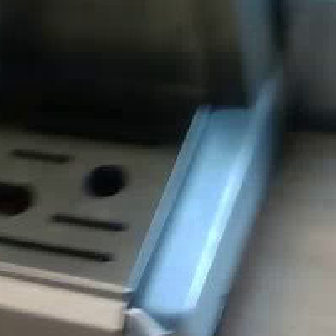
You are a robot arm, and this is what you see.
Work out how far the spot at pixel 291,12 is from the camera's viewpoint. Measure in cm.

I'd estimate 46.9 centimetres.

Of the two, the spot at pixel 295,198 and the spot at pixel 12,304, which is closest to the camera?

The spot at pixel 12,304 is closer to the camera.

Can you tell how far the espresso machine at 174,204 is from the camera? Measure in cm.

It's roughly 42.4 centimetres from the lens.

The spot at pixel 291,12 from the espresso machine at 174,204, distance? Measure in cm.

Approximately 11.0 centimetres.

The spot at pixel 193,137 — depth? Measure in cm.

That's 44.5 centimetres.

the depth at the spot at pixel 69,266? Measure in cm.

40.9 centimetres.

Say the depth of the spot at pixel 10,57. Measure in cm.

It's roughly 48.7 centimetres from the lens.

